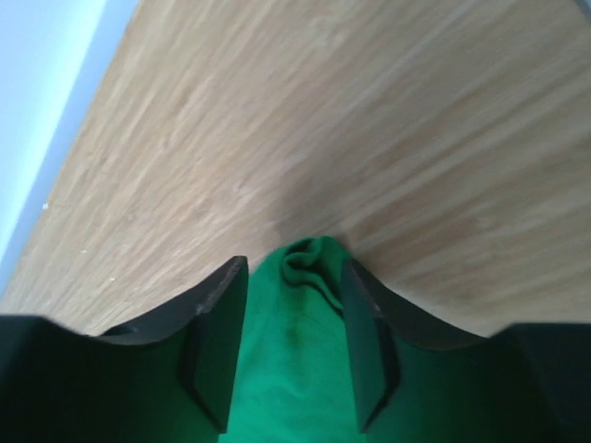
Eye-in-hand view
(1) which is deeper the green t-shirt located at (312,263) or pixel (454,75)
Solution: The green t-shirt located at (312,263)
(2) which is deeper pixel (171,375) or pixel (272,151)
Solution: Pixel (272,151)
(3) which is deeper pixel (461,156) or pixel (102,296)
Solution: Pixel (102,296)
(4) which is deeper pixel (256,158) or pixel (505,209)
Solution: Pixel (256,158)
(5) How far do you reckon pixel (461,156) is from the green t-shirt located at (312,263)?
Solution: 73 millimetres
